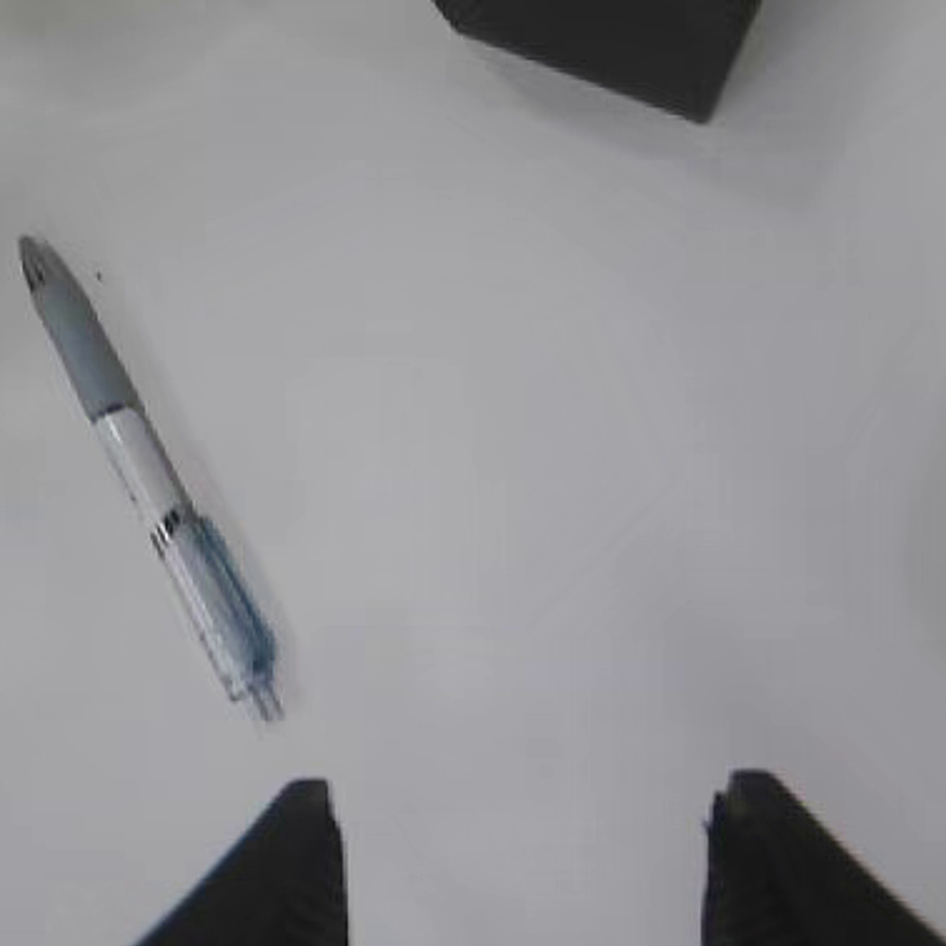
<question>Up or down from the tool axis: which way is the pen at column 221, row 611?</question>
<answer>Down.</answer>
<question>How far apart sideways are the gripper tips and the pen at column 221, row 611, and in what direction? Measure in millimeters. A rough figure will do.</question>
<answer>Left by 75 mm.</answer>
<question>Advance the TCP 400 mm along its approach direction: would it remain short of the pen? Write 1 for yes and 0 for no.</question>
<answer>0</answer>
